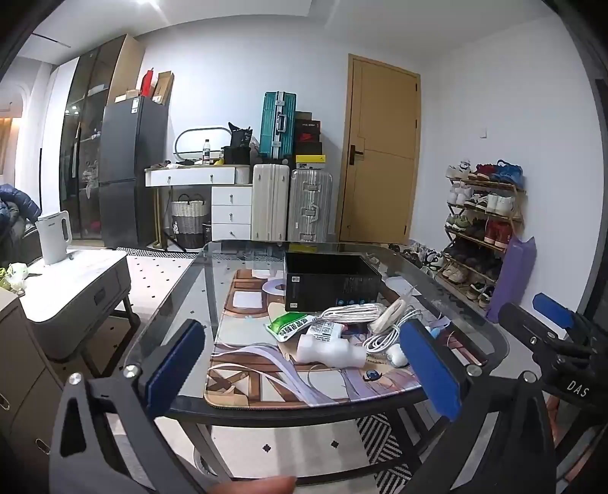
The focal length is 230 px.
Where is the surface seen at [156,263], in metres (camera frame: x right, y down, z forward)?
(-1.110, 0.086, 1.531)

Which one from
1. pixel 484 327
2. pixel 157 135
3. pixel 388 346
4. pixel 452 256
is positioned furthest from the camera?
pixel 157 135

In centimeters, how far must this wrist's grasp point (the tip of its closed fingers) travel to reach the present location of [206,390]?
18.5

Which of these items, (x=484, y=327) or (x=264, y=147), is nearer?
(x=484, y=327)

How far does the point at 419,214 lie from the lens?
2.349 m

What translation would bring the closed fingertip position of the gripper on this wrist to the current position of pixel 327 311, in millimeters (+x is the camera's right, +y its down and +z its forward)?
(42, 60, 236)

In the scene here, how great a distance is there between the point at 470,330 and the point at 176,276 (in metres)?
1.552

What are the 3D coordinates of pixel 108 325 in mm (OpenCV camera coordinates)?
(-924, 348, 790)

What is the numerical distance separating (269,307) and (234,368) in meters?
0.161

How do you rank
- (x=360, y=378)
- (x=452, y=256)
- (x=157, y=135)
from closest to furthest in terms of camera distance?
(x=360, y=378)
(x=452, y=256)
(x=157, y=135)

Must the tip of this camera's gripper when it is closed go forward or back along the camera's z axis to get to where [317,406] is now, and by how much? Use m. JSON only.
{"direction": "forward", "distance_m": 0.086}

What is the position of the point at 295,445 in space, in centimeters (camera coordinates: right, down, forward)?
(-1.7, 53.5, 48.6)

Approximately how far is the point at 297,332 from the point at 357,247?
59.9 cm

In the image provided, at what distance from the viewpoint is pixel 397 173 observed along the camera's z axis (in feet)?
7.566

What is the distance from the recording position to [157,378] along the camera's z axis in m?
0.060

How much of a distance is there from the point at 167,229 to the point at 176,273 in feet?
2.860

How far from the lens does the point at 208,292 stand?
43.6cm

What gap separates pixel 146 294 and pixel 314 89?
7.520 feet

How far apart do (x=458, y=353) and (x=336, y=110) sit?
2362 millimetres

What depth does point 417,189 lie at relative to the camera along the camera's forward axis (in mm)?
2359

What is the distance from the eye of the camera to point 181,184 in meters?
1.680

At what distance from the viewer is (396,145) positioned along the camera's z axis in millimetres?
2198

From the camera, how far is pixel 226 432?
1.614ft

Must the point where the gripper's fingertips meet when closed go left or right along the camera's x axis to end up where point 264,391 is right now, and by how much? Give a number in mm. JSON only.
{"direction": "left", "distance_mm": 42}

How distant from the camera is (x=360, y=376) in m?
0.263

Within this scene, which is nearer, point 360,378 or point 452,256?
point 360,378

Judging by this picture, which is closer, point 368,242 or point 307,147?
point 307,147
